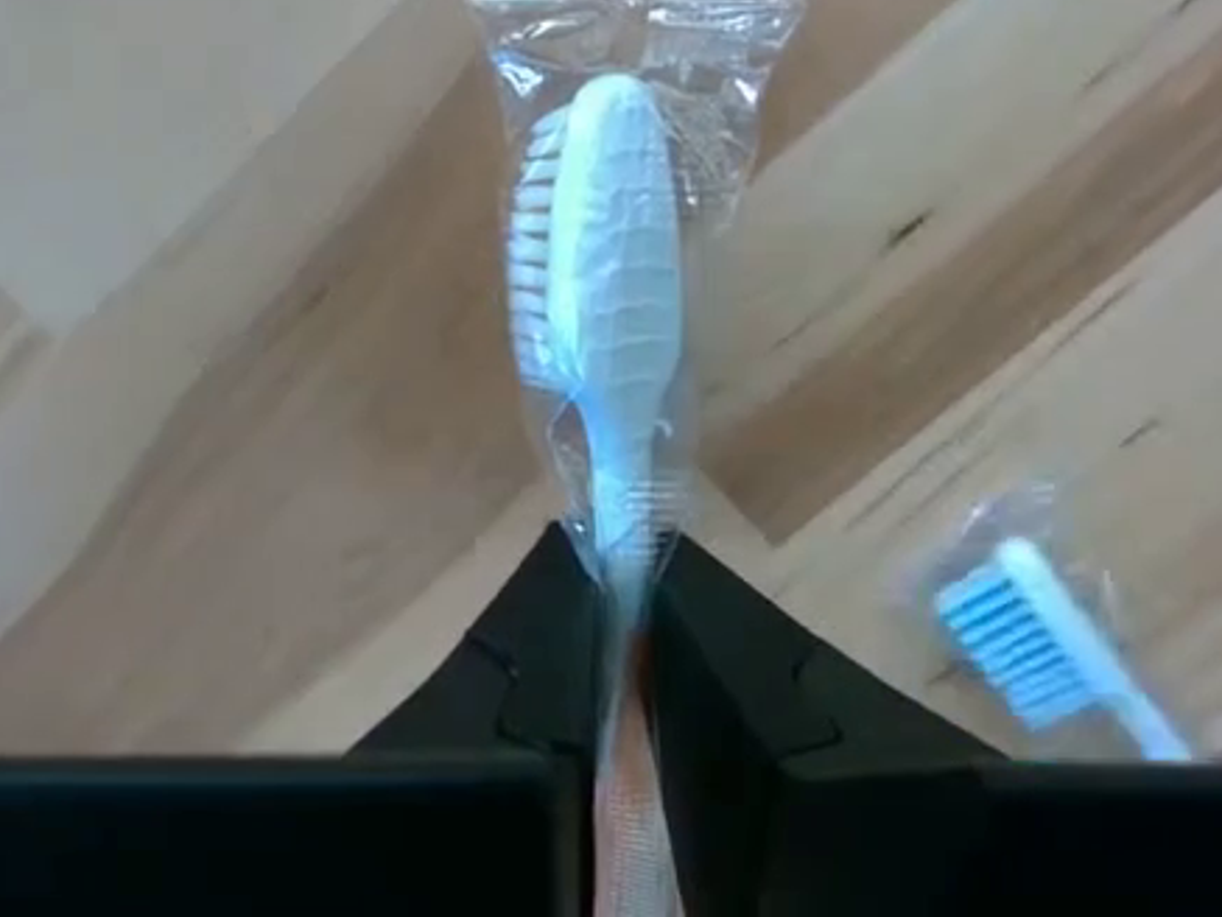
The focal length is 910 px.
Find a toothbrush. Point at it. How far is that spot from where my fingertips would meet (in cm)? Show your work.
Where the fingertips would meet: pixel (609, 579), depth ≈ 11.0 cm
Toothbrush: pixel (1038, 650), depth ≈ 13.7 cm
Ahead = object depth - fingertip depth = 13.7 - 11.0 = 2.7 cm
Right of the fingertips ≈ 6.8 cm
Down from the fingertips ≈ 1.6 cm
Total distance = sqrt(ahead^2 + right^2 + down^2) = sqrt(2.7^2 + 6.8^2 + 1.6^2) = 7.5 cm
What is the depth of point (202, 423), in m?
0.116
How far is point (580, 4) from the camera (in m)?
0.103
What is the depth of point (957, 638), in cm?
13.9
